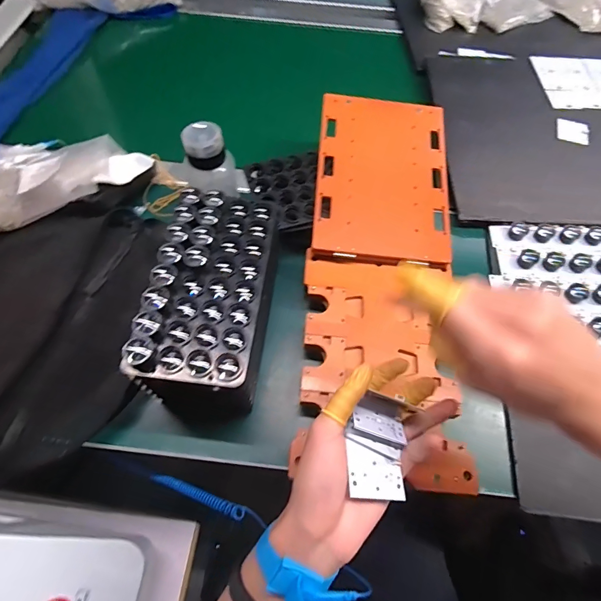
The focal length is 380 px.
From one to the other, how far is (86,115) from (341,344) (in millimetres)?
728

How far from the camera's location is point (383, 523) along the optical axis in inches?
19.16

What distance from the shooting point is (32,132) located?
62.6 cm

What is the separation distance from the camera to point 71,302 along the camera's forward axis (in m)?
0.41

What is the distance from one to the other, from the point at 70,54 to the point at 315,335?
68.2 cm

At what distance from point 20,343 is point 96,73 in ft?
2.00

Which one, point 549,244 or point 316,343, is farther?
point 549,244

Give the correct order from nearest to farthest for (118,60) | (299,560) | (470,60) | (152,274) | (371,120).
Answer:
1. (299,560)
2. (152,274)
3. (371,120)
4. (470,60)
5. (118,60)

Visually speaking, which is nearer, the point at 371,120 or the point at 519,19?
the point at 371,120

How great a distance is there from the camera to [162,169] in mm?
530

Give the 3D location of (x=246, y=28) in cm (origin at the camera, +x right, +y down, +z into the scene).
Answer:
(-10.6, -53.1, 73.6)

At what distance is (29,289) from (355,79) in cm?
69.3

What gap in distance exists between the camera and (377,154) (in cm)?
47.8

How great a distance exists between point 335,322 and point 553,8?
802 millimetres

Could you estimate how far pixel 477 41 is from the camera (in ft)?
2.28

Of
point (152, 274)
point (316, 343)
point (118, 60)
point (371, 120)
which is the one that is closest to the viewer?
point (152, 274)

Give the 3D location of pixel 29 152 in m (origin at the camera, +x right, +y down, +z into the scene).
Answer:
(-0.376, -0.205, 0.524)

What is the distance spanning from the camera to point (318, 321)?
409 millimetres

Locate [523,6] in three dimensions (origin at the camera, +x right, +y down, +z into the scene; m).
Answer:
(0.430, -0.565, 0.728)

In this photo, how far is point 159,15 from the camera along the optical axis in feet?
2.41

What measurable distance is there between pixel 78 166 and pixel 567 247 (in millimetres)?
645

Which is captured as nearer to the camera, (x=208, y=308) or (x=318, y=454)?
(x=318, y=454)

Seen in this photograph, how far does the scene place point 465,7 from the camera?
703mm
